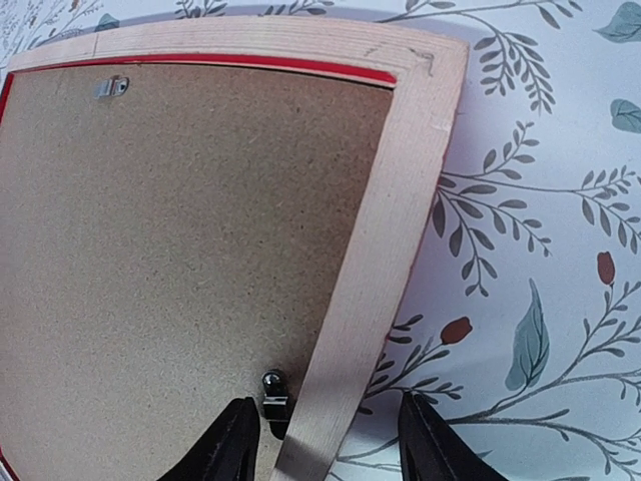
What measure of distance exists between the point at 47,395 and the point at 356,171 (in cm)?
21.7

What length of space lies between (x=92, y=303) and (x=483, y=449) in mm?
164

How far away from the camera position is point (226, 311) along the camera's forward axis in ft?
0.350

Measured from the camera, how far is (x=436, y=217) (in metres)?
0.093

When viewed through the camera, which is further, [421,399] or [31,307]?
[31,307]

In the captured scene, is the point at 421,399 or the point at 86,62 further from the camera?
the point at 86,62

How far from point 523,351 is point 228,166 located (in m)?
0.108

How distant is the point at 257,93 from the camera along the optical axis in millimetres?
103

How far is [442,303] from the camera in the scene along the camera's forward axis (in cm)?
9.3

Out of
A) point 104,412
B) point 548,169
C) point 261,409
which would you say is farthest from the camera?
point 104,412

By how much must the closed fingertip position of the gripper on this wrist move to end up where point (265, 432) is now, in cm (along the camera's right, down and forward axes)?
(-2.1, 1.4, 1.0)

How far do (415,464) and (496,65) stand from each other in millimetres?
120

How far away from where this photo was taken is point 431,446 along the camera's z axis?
0.233 feet

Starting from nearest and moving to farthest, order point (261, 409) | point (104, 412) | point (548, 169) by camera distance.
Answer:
point (548, 169) < point (261, 409) < point (104, 412)

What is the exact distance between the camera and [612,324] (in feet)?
0.244

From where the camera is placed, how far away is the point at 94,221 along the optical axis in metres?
0.127

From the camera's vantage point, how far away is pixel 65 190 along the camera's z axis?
13.5 cm

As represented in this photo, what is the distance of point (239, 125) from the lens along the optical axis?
10.6cm

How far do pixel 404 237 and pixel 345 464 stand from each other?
82mm

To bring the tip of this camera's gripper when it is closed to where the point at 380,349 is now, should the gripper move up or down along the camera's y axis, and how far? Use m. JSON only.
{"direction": "up", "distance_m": 0.024}

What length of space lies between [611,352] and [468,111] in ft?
0.283

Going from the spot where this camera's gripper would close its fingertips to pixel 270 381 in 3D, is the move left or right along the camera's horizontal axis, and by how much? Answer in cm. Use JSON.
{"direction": "left", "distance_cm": 1.8}

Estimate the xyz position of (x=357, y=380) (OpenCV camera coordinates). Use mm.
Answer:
(9, 37, 85)

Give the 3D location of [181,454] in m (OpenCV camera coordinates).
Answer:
(-0.059, 0.090, 0.115)

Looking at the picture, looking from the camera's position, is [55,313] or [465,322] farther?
[55,313]

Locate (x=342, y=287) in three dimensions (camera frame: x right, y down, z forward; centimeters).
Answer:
(0.5, 1.2, 8.6)

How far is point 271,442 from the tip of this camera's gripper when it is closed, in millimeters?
28
